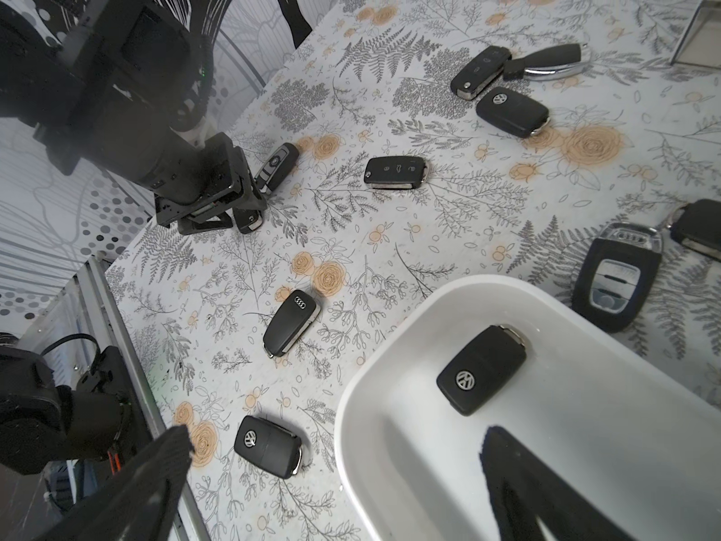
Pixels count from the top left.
Estimate the true distance between the badged key @ (482, 370) and pixel (598, 282). [m]
0.100 m

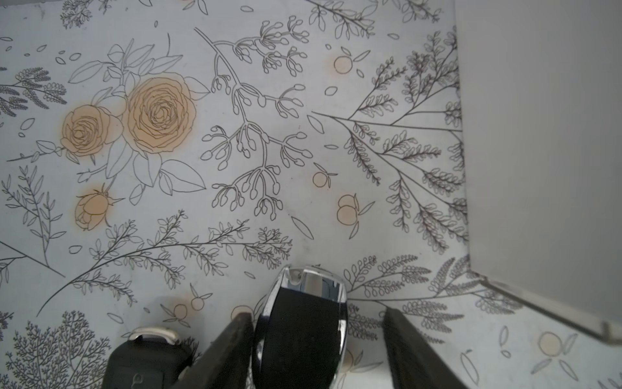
Estimate the true distance between the floral tabletop @ (303, 100) and pixel (303, 139). [m]
0.018 m

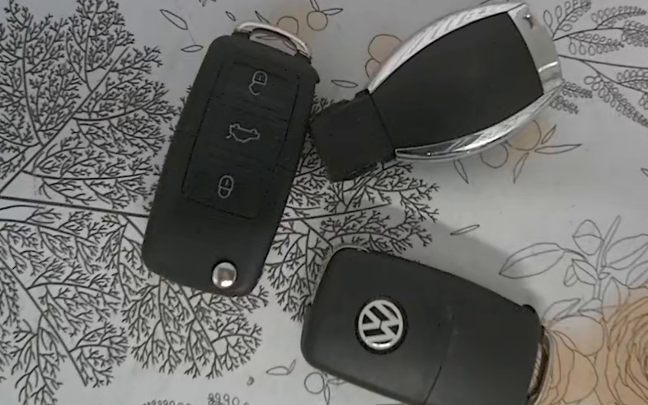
Estimate the true distance between pixel (532, 241) and the VW key @ (421, 335). [m]
0.046 m

